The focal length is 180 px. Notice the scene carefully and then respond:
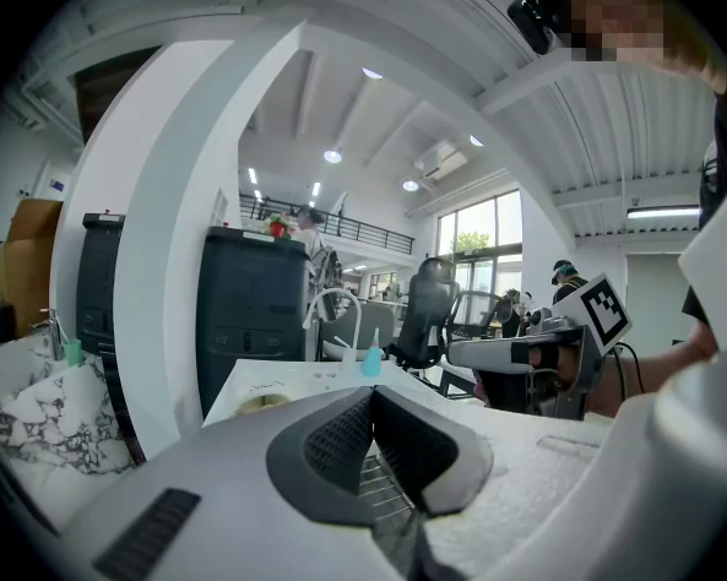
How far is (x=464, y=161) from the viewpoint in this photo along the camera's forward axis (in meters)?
4.516

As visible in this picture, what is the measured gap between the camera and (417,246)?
7280 mm

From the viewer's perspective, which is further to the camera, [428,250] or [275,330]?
[428,250]

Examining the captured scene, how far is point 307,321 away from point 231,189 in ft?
9.876

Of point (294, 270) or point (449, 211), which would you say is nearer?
point (294, 270)

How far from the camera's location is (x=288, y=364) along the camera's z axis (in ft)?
2.333

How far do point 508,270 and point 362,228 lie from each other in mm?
4877

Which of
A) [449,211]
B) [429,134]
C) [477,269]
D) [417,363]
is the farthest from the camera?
[449,211]

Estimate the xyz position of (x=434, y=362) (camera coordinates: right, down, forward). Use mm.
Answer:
(572, 585, 1381)

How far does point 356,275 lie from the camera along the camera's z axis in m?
6.931

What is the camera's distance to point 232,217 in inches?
104.31

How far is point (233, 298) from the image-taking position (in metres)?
0.729

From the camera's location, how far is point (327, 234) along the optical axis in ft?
19.750

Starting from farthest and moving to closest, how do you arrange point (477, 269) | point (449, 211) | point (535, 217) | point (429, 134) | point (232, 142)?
point (449, 211) > point (477, 269) > point (429, 134) > point (535, 217) > point (232, 142)

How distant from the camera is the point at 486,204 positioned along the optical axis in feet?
16.101

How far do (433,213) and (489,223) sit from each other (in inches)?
95.67

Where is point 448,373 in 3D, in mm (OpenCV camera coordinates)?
(510, 506, 1004)

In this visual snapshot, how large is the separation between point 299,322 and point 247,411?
53.2 cm

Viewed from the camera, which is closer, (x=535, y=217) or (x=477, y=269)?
(x=535, y=217)

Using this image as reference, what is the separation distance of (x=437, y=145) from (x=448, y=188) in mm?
1570

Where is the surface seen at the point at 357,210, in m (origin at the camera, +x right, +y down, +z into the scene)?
(-0.235, -2.852, 6.274)

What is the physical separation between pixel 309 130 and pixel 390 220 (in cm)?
406.4

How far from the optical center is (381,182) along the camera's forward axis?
6215mm
